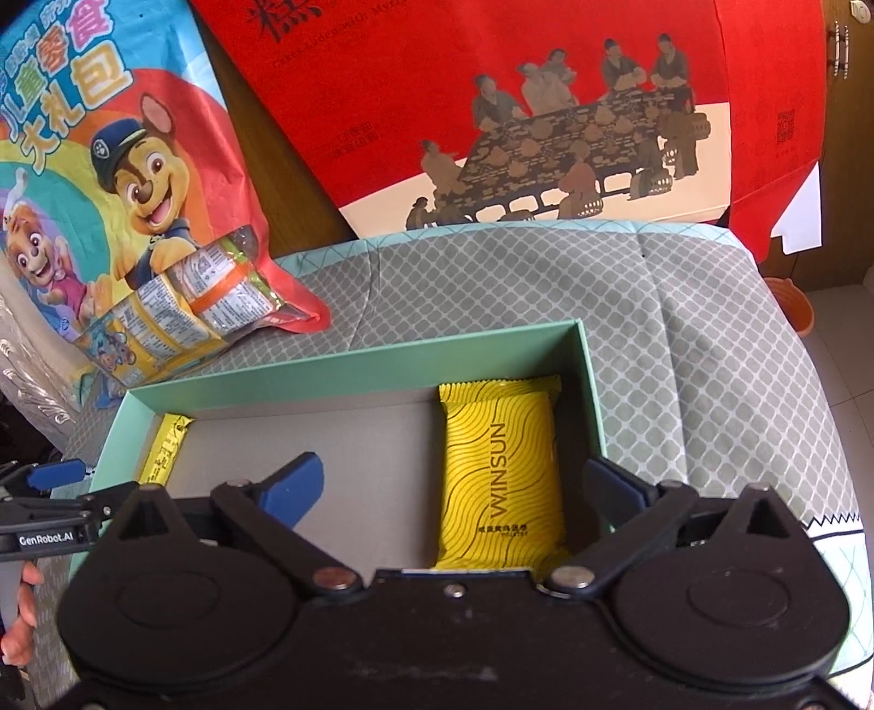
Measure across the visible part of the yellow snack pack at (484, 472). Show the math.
Actual size ≈ 5.6 cm
Edge pixels: (445, 472), (557, 473)
Size in pixels = √((557 - 445)² + (473 - 472)²) = 112 px
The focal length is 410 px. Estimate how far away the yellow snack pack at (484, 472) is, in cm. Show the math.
Distance from the camera = focal length × actual size / size in pixels = 410 × 5.6 / 112 = 20.5 cm
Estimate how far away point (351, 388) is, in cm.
25.4
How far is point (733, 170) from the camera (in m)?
0.277
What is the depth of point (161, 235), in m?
0.273
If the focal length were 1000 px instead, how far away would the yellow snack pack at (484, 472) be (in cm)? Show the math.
Distance from the camera = focal length × actual size / size in pixels = 1000 × 5.6 / 112 = 50.0 cm
